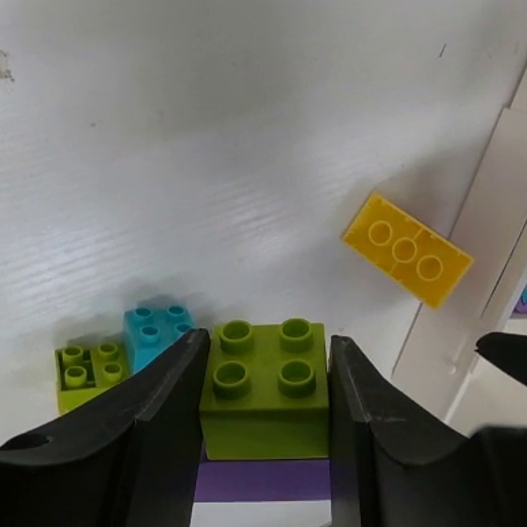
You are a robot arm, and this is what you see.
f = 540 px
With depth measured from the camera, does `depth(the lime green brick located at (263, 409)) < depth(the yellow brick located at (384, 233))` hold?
Yes
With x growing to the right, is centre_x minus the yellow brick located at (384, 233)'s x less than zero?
Yes
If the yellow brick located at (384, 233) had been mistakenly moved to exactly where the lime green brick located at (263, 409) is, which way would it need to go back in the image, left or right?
Right
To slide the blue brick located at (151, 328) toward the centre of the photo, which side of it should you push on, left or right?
Left
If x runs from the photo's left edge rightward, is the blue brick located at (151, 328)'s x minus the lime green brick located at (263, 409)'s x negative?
Yes
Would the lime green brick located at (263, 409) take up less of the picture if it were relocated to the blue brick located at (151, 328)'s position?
Yes
